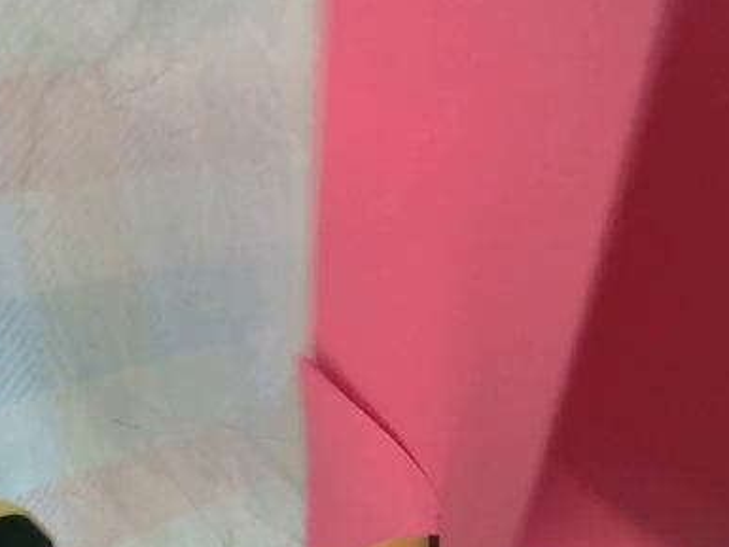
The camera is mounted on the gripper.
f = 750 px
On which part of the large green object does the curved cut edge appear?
The object is pink, not green; the curved edge is near its bottom left.
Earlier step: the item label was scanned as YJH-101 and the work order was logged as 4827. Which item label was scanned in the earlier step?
The label was YJH-101.
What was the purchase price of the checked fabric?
The price of the fabric cannot be determined from the photo.
From the camera's point of view, is pixel column 161, row 496 more than 600 millimetres away? (Y/N)
N
whether pixel column 345, row 169 is farther from the viewer than the point at pixel column 589, row 182
(Y/N)
Y
Compute the depth of pixel column 665, row 159 in camera coordinates. In millimetres, please. No need to be exact. Spell it out.
seventy-five millimetres
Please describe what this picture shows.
The picture is a close view of a pink, folded, card-like object with a dark red shaded area on the right, beside a pale checked cloth on the left, with small yellow and black parts visible at the bottom edge.
